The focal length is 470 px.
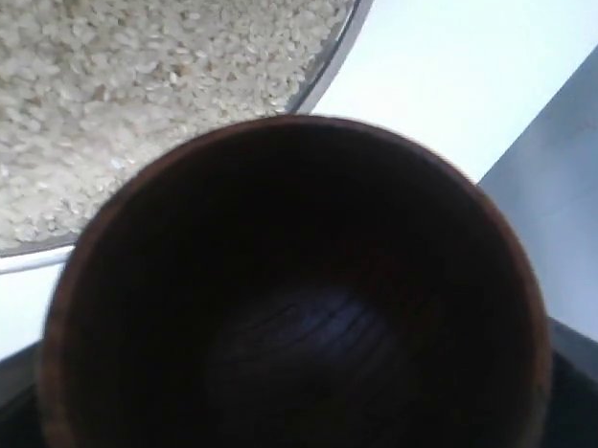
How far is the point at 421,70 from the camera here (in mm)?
252

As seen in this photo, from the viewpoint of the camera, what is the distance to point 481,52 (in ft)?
0.88

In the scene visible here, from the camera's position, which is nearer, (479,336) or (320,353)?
(479,336)

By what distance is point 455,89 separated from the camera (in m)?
0.28

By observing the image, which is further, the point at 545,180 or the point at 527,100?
the point at 545,180

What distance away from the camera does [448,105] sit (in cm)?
28.4

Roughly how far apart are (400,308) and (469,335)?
0.074 feet

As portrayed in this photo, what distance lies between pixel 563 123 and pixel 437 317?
519mm

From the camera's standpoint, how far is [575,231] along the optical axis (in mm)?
505

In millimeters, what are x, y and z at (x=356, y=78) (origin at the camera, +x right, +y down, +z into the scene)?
(28, -72, 230)

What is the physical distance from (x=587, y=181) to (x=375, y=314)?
492 mm

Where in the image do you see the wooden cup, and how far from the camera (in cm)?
(300, 312), 11.8 cm

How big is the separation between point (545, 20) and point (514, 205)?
30.3cm

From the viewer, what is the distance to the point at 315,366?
115 millimetres

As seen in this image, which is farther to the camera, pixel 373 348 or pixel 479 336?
pixel 373 348

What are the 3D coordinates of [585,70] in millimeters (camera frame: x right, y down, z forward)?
(314, -169, 517)

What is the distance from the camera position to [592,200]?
500 mm

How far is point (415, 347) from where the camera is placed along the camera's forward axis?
0.11 m
